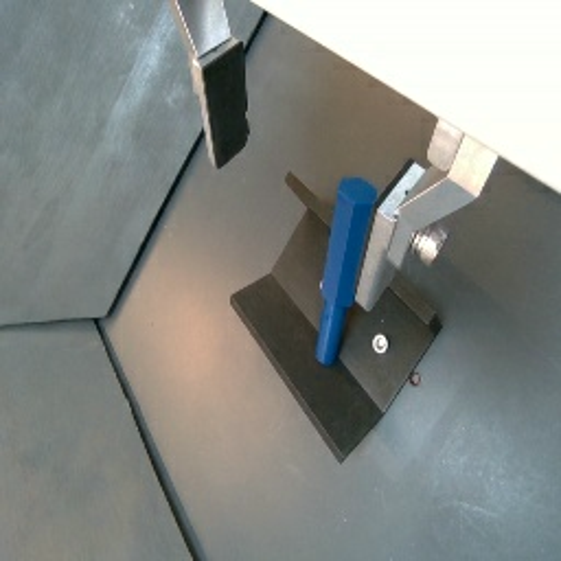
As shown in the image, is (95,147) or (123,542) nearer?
(123,542)

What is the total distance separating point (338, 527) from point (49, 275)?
34.8cm

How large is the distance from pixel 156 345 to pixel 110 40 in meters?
0.23

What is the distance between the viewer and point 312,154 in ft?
0.96

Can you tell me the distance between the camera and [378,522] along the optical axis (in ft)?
0.73

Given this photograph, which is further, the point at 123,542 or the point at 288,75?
the point at 288,75

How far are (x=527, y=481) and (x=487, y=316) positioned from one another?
71 mm

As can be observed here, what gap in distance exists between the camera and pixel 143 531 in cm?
28.6

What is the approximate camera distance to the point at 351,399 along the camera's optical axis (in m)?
0.23

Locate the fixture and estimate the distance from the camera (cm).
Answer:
[329, 375], 23.5 cm

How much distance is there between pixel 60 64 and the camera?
0.33 m

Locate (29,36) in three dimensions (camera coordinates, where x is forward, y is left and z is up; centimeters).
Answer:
(32.7, 23.6, 17.6)

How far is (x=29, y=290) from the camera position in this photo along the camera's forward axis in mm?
373

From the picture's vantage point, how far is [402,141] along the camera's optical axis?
0.833 ft

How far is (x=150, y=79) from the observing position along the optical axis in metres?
0.34

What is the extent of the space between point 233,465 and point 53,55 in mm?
337

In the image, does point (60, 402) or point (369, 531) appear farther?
point (60, 402)

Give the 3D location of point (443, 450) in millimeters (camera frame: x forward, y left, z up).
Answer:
(210, -105, -79)
